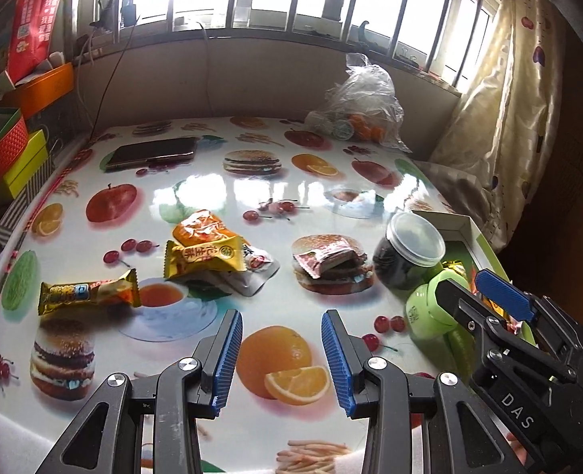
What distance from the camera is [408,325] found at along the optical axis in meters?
0.230

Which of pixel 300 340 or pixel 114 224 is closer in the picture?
pixel 300 340

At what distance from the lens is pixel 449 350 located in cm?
21.3

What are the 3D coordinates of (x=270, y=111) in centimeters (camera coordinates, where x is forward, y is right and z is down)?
(56.3, -4.8, -31.7)

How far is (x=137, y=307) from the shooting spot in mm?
192

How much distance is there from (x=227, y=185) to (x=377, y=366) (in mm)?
308

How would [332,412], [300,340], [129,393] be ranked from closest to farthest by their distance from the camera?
1. [129,393]
2. [332,412]
3. [300,340]

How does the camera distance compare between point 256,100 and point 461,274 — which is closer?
point 461,274

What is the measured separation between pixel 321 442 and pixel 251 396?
70mm

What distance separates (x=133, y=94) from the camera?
1.398 feet

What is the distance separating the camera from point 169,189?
1.023 ft

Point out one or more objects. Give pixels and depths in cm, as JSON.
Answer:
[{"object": "plastic bag", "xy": [362, 105], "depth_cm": 45.7}, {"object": "red-brown packet", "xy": [328, 258], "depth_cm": 25.0}, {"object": "silver pouch", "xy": [247, 282], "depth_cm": 23.2}, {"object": "yellow bar", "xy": [89, 296], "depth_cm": 16.7}, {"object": "yellow packet", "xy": [205, 258], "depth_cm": 22.0}, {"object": "orange packet", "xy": [197, 227], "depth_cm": 26.5}]

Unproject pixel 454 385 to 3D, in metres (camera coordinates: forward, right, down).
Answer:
(0.059, 0.056, 0.048)

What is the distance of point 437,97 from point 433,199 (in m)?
0.458

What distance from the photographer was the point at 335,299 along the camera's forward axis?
0.239 meters

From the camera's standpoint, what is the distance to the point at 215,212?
29.4 cm

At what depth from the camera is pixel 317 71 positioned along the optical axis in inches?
20.21

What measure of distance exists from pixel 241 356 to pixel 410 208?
0.344 meters
